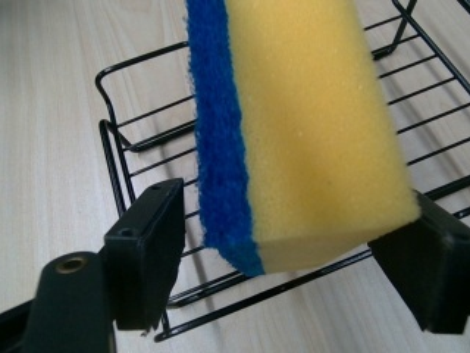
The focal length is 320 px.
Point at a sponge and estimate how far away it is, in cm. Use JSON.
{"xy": [306, 191], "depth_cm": 5.1}
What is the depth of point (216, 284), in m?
0.183
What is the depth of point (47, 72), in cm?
26.5
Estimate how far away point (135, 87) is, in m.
0.247
